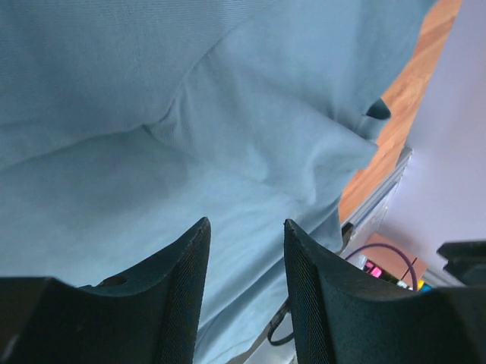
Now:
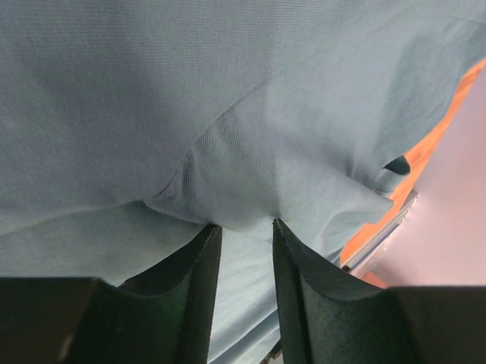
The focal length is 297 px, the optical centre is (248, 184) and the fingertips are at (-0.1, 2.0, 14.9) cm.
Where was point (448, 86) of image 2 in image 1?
[411, 27]
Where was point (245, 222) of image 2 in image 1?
[238, 159]
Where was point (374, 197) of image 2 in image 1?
[358, 140]
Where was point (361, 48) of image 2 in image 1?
out of view
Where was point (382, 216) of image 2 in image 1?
[370, 160]
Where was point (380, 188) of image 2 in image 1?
[365, 135]
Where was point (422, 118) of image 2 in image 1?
[391, 60]
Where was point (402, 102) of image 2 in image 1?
[370, 46]
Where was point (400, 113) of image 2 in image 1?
[370, 57]
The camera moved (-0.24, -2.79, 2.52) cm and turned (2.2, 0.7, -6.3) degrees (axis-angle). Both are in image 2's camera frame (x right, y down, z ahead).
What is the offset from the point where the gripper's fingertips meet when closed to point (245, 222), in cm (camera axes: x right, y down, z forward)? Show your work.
Match in image 1: (238, 159)
Lens distortion: small
Corrected for the turn = (238, 159) rotated by (-2.2, -0.7, 6.3) degrees = (237, 169)
Shift in y = 169 - 222 = -53 px
Pixels from centre = 169 - 184 = -15 px
Depth = (focal length * move down - pixels from centre * move ahead) / shift = (297 * (-2.79) - (-15) * 2.52) / (-53) = (-828.63 - (-37.8)) / (-53) = -790.83 / (-53) = 14.9 cm
Right of the camera = (x - centre x) * depth / focal length = (245 - 248) * 14.9 / 297 = -0.2 cm
Down from the camera = (y - centre y) * depth / focal length = (222 - 184) * 14.9 / 297 = 1.9 cm
Offset = (right, down, depth) - fingertips = (-0.2, 1.9, 14.9) - (-0.1, 2.0, 14.9) = (-0.1, -0.1, 0.0) cm
Is that point where the fingertips would close? yes
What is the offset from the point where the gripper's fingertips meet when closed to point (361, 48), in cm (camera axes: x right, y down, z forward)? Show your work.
Match in image 1: out of view, so can't triangulate
Depth by eye ≈ 13.0 cm
Right of the camera = (x - centre x) * depth / focal length = (361 - 248) * 13.0 / 297 = 4.9 cm
Down from the camera = (y - centre y) * depth / focal length = (48 - 184) * 13.0 / 297 = -6.0 cm
Offset = (right, down, depth) - fingertips = (4.9, -6.0, 13.0) - (-0.1, 2.0, 14.9) = (5.0, -8.0, -1.9) cm
Is that point where the fingertips would close? no
